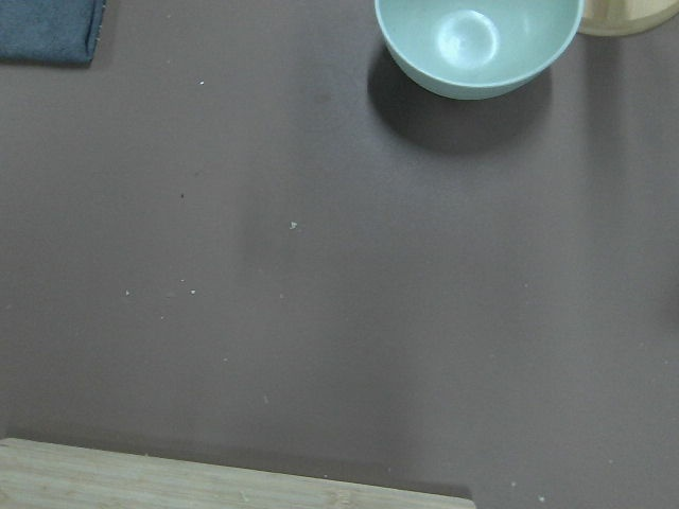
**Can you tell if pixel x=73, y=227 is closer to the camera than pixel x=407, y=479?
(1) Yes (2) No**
2

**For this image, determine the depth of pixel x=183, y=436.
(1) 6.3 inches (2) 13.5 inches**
2

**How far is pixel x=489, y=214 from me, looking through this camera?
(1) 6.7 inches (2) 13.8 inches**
2

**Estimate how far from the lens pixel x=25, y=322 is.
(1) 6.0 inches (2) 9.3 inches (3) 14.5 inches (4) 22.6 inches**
3

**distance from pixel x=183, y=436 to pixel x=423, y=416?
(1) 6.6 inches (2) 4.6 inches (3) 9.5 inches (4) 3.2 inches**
1

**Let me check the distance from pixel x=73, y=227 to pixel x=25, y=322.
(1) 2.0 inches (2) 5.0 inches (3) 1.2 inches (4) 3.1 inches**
4

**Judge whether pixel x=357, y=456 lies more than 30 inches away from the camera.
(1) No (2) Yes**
1

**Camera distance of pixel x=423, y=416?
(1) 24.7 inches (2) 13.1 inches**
2

